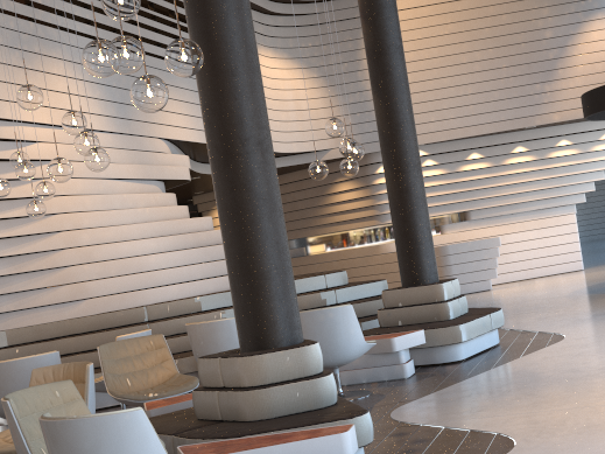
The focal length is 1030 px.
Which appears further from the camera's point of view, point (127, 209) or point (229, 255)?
point (127, 209)

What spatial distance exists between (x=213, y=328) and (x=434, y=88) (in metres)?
10.2

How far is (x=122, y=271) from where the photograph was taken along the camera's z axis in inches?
431

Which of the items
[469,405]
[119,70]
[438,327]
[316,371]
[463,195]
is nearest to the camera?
[119,70]

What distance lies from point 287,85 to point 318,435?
44.1 feet

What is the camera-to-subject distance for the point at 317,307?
11549mm

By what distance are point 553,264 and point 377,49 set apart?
10.3m

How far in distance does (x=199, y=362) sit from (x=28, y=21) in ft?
19.0

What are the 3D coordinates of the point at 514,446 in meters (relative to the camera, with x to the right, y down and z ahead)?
(1.15, 1.19, 5.49)

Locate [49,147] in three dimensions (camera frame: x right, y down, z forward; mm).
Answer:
(-2549, -792, 10534)

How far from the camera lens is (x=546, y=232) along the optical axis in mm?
19271

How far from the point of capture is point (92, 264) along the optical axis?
10728 mm

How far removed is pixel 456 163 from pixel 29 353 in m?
10.2

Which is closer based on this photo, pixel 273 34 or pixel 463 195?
pixel 273 34

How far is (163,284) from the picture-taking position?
36.8ft

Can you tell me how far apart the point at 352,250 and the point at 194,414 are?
13303mm

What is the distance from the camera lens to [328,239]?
20.2 m

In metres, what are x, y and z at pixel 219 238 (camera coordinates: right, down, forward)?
(-0.96, 0.14, 12.06)

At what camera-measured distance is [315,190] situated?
64.0 feet

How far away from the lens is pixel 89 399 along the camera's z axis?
243 inches

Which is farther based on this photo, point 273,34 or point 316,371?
point 273,34

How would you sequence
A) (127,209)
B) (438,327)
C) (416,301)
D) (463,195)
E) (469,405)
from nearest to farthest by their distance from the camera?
(469,405) < (438,327) < (416,301) < (127,209) < (463,195)

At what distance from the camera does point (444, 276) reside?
17.9m
